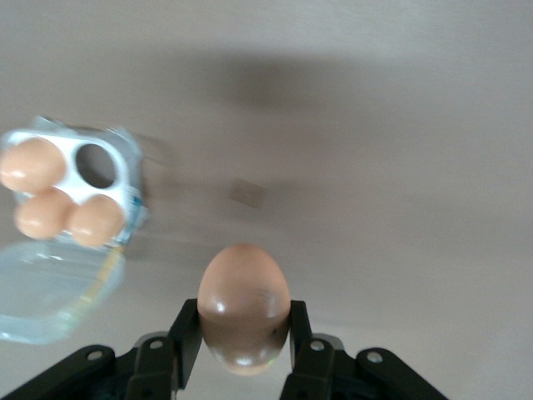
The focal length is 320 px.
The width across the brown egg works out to four centimetres.
